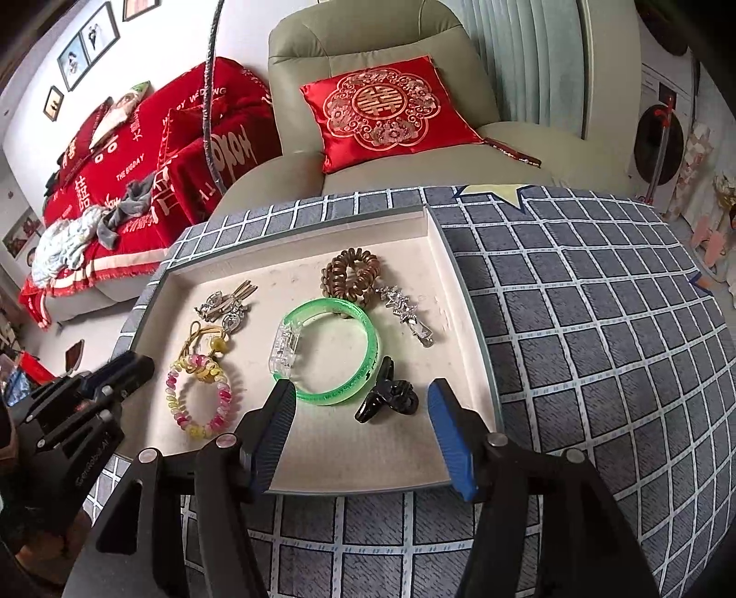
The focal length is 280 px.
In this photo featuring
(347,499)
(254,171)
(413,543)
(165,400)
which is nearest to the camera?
(413,543)

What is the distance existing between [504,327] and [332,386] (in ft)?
0.416

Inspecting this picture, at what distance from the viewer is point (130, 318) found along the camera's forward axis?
0.286 m

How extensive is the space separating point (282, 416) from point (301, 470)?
0.265ft

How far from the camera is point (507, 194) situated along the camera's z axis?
281 mm

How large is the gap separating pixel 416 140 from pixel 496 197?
16.78 inches

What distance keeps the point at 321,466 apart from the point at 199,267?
0.785 feet

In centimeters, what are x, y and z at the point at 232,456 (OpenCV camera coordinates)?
(-3.7, 4.2, 6.9)

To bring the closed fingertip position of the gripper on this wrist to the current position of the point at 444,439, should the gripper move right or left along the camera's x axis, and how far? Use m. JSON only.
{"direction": "right", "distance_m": 0.029}

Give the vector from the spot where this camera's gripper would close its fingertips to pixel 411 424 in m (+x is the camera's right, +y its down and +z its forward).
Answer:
(0.029, 0.029, 0.028)

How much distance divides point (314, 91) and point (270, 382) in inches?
33.35

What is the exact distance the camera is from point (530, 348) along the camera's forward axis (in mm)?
169

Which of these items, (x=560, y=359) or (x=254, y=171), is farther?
(x=254, y=171)

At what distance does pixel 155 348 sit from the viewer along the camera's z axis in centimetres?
23.4

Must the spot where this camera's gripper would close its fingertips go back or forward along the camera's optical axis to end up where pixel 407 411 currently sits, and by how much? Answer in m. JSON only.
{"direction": "forward", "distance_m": 0.028}

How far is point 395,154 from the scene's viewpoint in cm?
60.1

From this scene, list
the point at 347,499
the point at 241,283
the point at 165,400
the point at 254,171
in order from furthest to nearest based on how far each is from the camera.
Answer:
the point at 254,171 → the point at 241,283 → the point at 165,400 → the point at 347,499

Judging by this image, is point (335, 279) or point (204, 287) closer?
point (335, 279)

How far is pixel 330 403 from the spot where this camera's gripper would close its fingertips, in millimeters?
46

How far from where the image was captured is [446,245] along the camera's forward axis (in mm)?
196

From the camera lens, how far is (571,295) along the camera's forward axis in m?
0.185

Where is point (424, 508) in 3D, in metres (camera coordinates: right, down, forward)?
(0.035, 0.108, 0.127)

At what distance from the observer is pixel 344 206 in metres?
0.321

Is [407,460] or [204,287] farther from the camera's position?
[204,287]

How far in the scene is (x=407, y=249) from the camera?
249 millimetres

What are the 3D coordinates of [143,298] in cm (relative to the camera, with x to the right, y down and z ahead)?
(-29.7, -2.1, 30.4)

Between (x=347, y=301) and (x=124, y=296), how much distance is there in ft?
4.881
